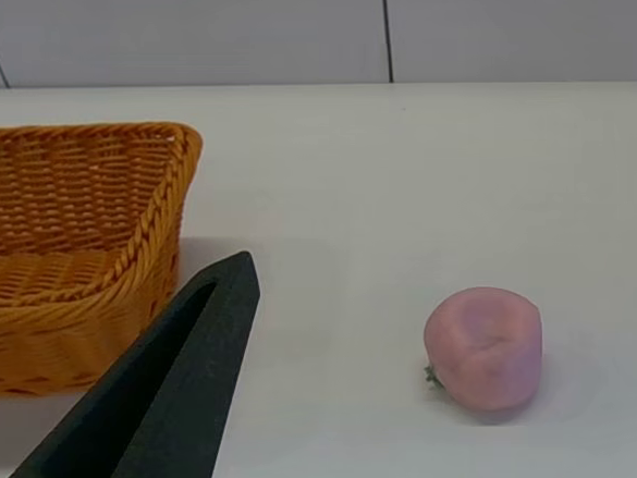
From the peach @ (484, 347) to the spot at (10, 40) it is 663 mm.
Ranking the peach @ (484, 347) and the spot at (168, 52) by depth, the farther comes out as the spot at (168, 52).
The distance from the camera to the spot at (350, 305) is 446 mm.
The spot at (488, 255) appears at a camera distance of 466 mm.
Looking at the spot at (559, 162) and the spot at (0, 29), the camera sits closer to the spot at (559, 162).
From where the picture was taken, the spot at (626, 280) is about 420 mm away.
